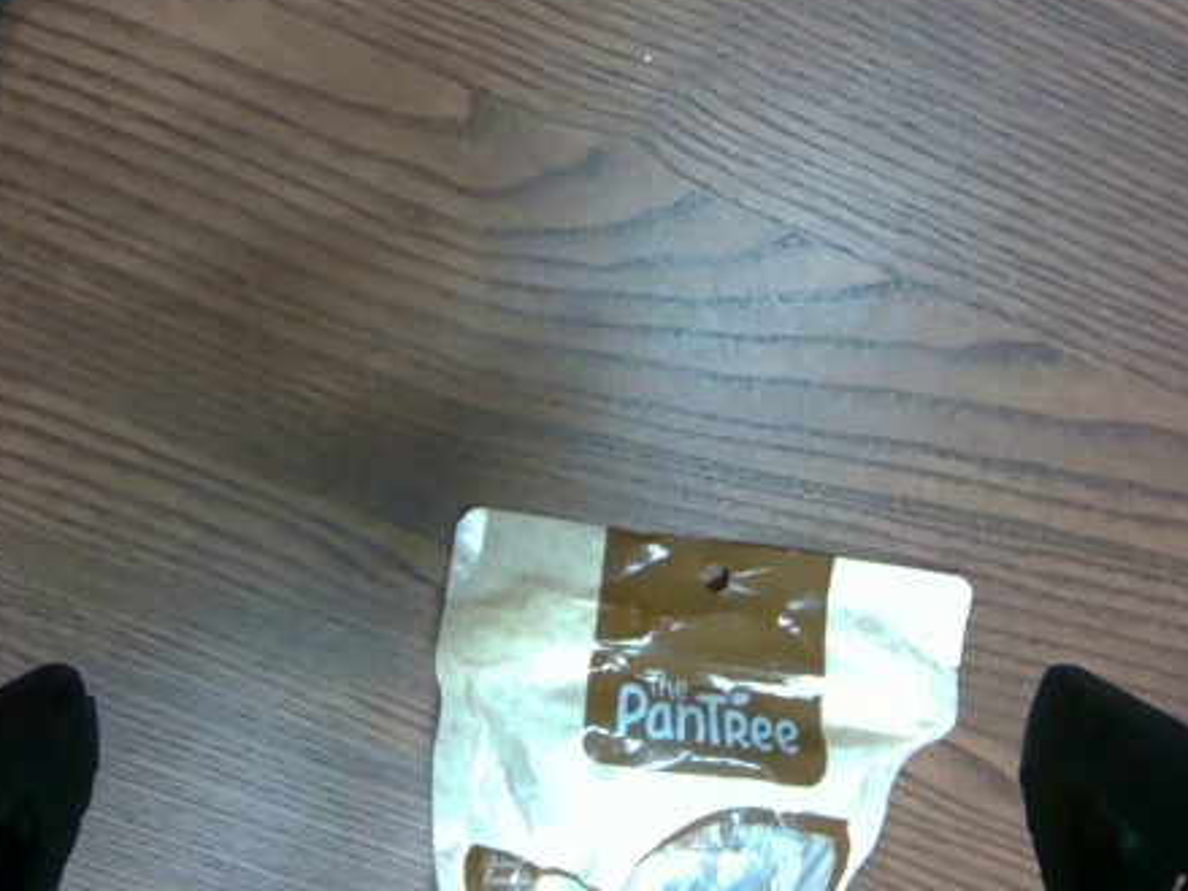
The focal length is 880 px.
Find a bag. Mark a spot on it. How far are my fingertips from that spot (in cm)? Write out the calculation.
Where the fingertips would meet: pixel (536, 717), depth ≈ 9.5 cm
Bag: pixel (702, 686), depth ≈ 26.9 cm
Forward = object depth − fingertip depth = 26.9 − 9.5 = 17.4 cm
Right of the fingertips ≈ 4.9 cm
Down from the fingertips ≈ 5.2 cm
Total distance = √(forward² + right² + down²) = √(17.4² + 4.9² + 5.2²) = 18.8 cm
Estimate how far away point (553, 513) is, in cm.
25.9
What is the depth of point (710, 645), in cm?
26.8
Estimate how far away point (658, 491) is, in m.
0.26
